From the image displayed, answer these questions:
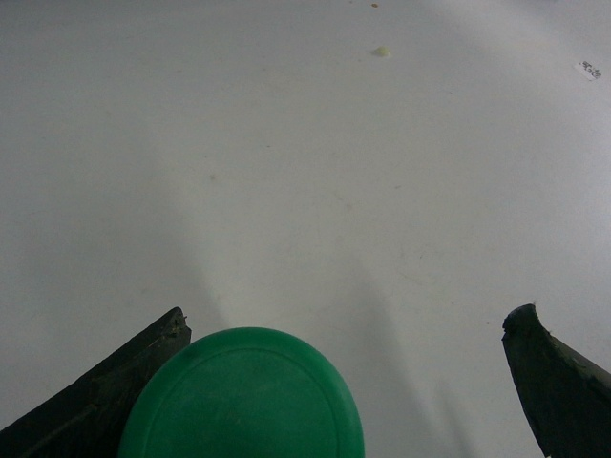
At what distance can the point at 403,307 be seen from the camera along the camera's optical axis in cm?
15.3

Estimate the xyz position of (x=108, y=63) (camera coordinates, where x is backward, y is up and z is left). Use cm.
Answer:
(-20.9, 9.5, 11.0)

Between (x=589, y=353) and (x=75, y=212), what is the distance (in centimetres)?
21.8

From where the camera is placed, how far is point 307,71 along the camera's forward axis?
22.7cm

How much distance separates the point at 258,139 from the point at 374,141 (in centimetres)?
6.1

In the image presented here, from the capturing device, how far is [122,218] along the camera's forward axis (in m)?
0.158

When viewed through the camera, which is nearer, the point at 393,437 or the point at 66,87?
the point at 393,437

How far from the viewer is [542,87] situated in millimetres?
251

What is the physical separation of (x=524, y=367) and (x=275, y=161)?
5.32 inches

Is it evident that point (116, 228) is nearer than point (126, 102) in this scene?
Yes

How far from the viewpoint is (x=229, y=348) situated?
70 mm

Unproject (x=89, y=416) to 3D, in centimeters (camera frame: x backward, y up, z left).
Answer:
(-6.5, -3.1, 3.7)

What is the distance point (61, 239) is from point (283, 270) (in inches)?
3.46

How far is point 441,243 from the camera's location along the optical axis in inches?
6.77

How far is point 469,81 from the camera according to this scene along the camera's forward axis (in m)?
0.244

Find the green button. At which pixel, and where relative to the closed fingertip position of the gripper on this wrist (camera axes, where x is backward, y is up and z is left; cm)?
(243,400), offset (3.0, -0.8, 2.1)

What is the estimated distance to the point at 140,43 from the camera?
222 millimetres

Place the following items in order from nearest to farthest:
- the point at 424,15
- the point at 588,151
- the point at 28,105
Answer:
the point at 28,105, the point at 588,151, the point at 424,15
